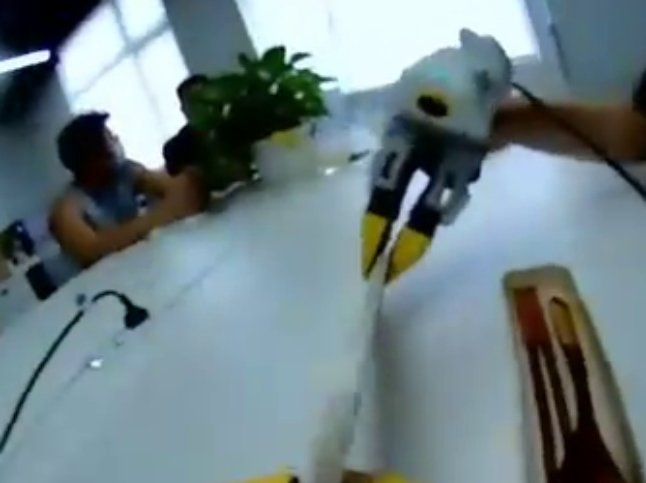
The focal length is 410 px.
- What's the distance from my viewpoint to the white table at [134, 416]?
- About 28.2 centimetres.
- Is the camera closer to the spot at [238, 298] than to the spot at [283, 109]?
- yep
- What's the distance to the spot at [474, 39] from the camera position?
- Maybe 24.7 centimetres.
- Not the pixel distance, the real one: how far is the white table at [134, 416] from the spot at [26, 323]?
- Somewhere around 66.8 centimetres.
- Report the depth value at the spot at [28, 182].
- Its depth is about 404.1 centimetres.
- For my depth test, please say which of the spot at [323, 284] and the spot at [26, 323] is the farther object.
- The spot at [26, 323] is the more distant one.
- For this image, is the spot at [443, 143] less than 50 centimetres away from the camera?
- yep
